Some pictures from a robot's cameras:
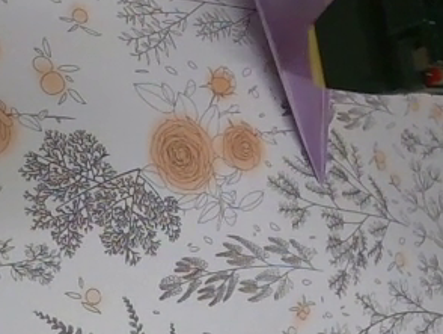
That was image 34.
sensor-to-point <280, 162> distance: 354 mm
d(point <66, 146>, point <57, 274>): 60 mm
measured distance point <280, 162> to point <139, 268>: 117 mm
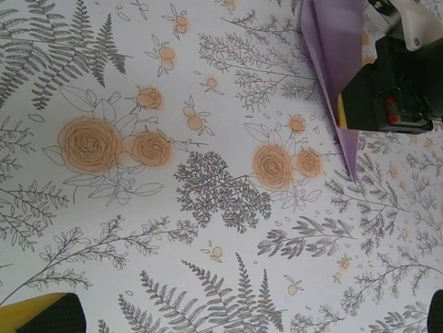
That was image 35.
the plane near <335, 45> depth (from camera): 374 mm
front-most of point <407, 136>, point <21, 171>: point <21, 171>
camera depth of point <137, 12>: 291 mm
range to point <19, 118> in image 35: 232 mm
